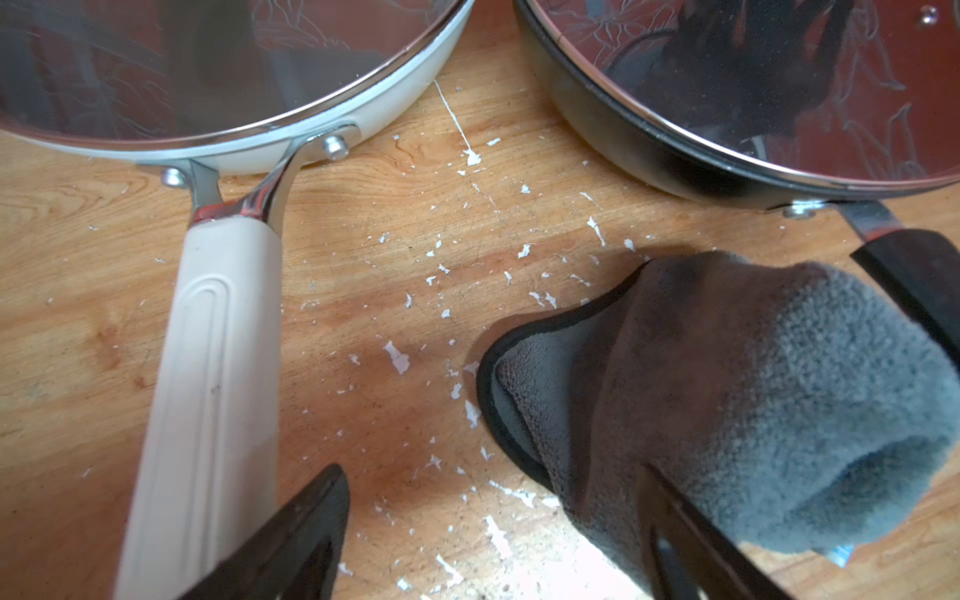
Is the gripper's aim off the dark grey cloth at 755,378 by no more than 5 centimeters?

no

How far should I advance the hand so its fingertips are level with the dark grey cloth at 755,378, in cm? Roughly is fine.

2 centimeters forward.

